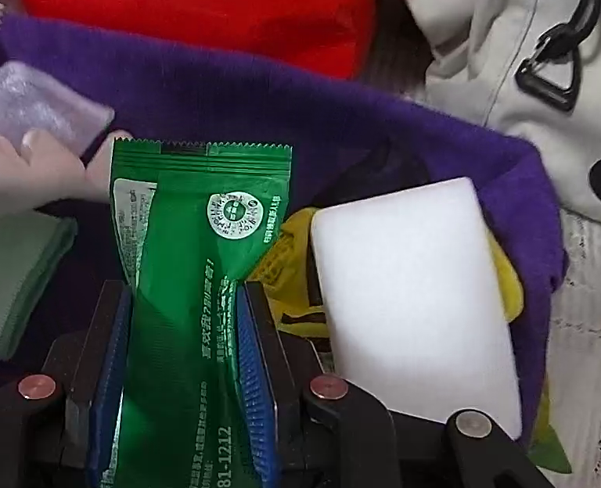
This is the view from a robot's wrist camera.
camera to the green packet at [199, 320] distance pls
(1) 17 millimetres (2) 61 millimetres (3) 118 millimetres (4) 32 millimetres
3
farther from camera: the purple felt basket at [526, 172] or the white sponge block at [415, 298]?
(1) the purple felt basket (2) the white sponge block
1
Is point [520, 130] nearer the camera than point [547, 2], or is it the reverse?
(1) point [520, 130] (2) point [547, 2]
2
